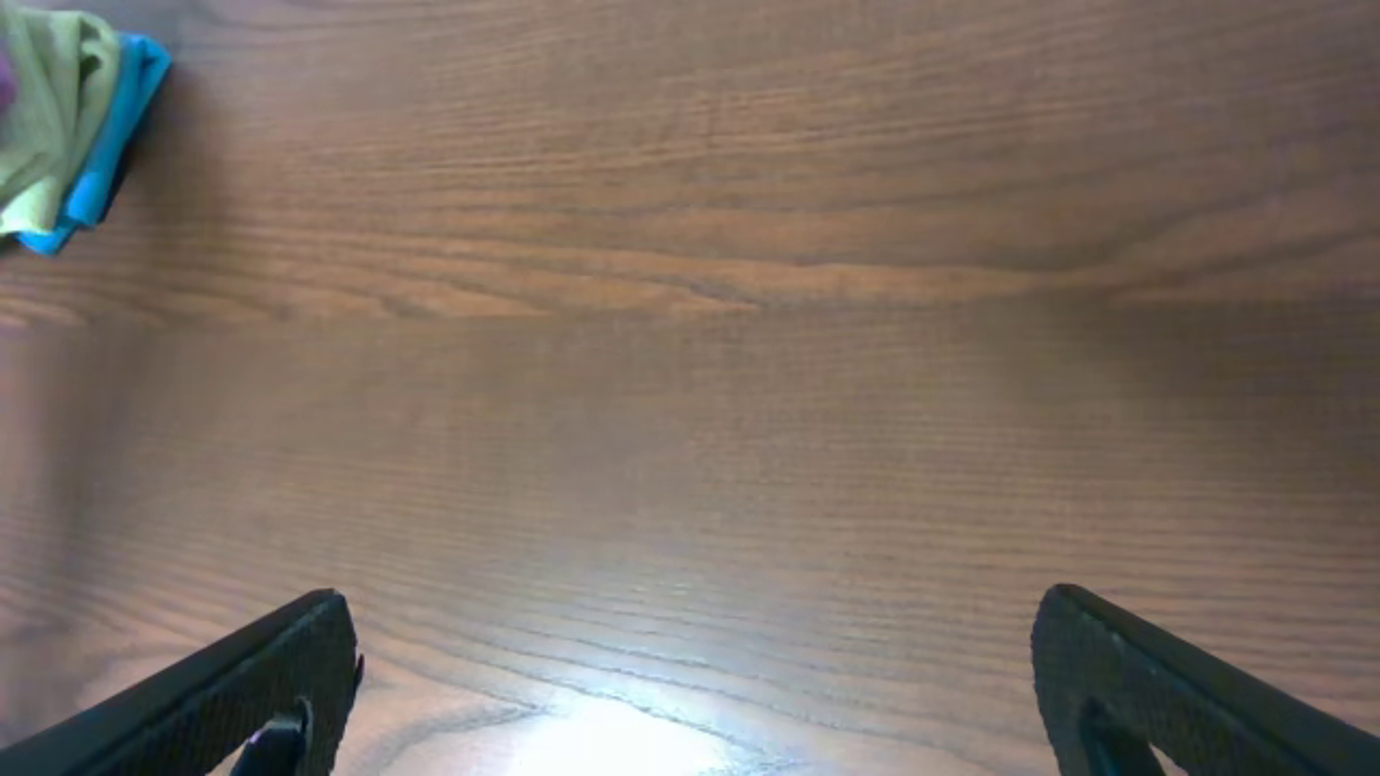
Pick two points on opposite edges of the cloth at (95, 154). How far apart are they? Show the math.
Real size ≈ 16.2 cm
Edge pixels: (47, 252), (152, 42)
Size in pixels = √((152 - 47)² + (252 - 42)²) = 235 px
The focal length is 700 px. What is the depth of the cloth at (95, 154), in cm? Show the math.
Distance = focal length × real size / size in pixels = 700 × 16.2 / 235 = 48.3 cm
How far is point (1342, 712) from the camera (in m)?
0.22
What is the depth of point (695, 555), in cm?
29.6
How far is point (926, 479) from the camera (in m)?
0.27
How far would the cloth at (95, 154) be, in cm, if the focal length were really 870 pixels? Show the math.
Distance = focal length × real size / size in pixels = 870 × 16.2 / 235 = 60.0 cm
